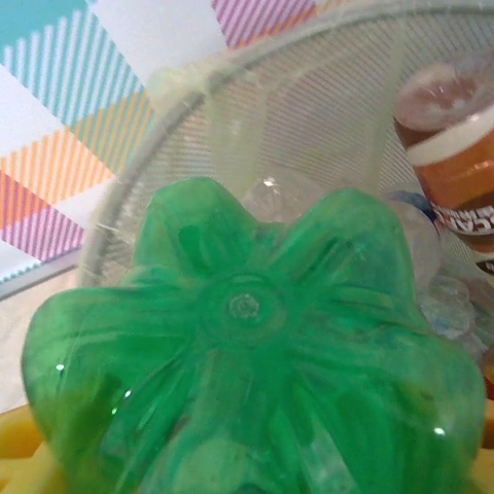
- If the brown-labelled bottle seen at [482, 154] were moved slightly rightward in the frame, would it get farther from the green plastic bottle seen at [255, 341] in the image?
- Yes.
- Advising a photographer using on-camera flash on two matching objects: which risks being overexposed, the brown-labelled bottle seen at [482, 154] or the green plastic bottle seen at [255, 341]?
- The green plastic bottle.
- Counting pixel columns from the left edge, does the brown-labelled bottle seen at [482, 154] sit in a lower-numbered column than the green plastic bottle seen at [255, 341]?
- No.
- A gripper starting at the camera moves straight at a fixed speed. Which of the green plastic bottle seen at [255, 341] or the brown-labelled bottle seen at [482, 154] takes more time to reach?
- The brown-labelled bottle.
